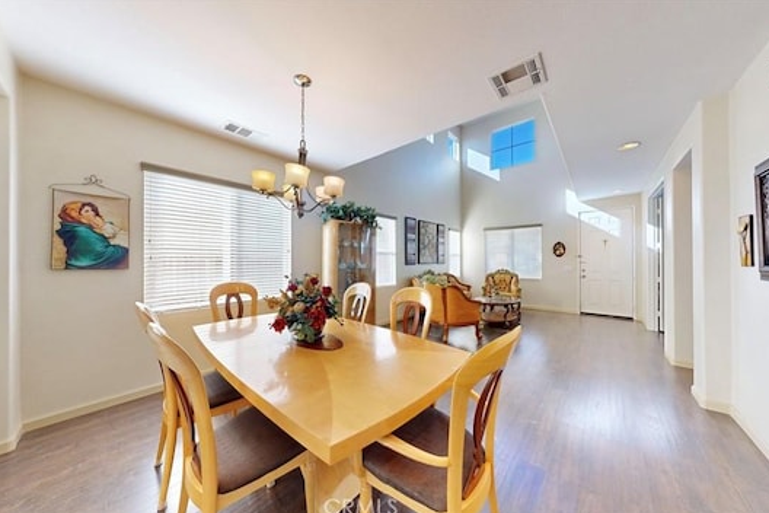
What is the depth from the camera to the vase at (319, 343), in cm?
171.3
